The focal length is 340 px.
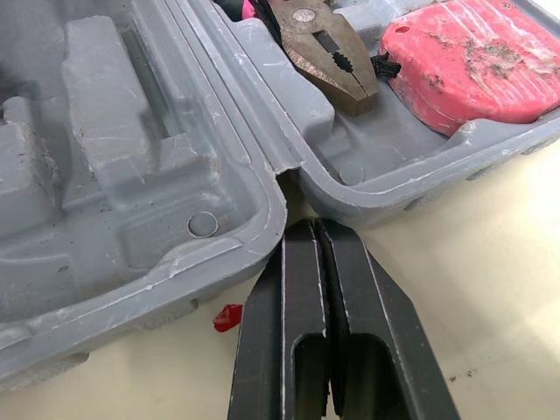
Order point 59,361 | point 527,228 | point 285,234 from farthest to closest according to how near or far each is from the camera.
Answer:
1. point 527,228
2. point 285,234
3. point 59,361

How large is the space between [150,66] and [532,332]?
0.478 feet

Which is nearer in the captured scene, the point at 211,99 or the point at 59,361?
the point at 59,361

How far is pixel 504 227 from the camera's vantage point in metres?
0.112

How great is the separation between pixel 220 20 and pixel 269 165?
6.2cm

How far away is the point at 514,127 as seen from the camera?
0.102 m

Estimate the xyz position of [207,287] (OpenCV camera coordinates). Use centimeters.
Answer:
(-1.5, 1.6, 7.2)

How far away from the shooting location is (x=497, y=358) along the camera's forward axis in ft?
0.301

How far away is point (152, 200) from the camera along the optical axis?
0.312ft

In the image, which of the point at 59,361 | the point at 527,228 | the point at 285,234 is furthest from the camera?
the point at 527,228

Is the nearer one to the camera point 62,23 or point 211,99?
point 211,99

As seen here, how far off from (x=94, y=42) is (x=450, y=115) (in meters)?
0.117

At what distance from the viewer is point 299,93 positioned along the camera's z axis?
103 millimetres

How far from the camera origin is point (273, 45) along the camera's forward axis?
0.368 ft

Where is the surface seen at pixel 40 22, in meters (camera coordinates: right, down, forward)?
(-0.091, -0.072, 0.128)

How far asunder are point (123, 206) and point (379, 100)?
0.093 metres

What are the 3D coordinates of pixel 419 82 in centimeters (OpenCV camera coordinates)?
(4.7, -4.3, 11.2)

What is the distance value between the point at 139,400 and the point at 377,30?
0.469ft

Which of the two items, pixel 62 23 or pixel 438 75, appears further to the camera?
pixel 62 23

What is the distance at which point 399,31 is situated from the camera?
4.84 inches

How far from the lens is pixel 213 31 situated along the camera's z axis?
0.372 feet

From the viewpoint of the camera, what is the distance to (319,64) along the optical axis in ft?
0.359
